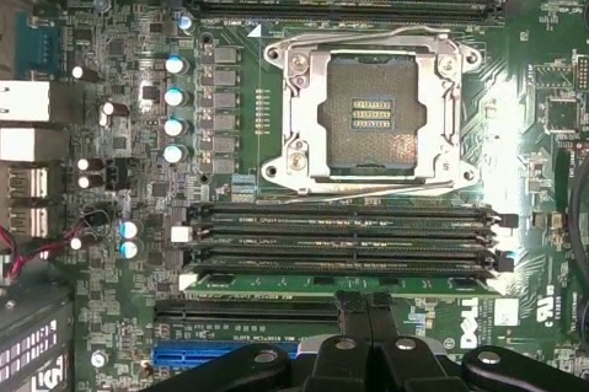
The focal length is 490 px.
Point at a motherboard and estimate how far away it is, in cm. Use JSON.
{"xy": [301, 113], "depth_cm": 22.5}
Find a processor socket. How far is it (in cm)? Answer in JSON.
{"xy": [373, 98], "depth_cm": 23.0}
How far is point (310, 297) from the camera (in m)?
0.235
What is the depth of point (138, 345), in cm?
23.5
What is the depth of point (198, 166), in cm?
23.2
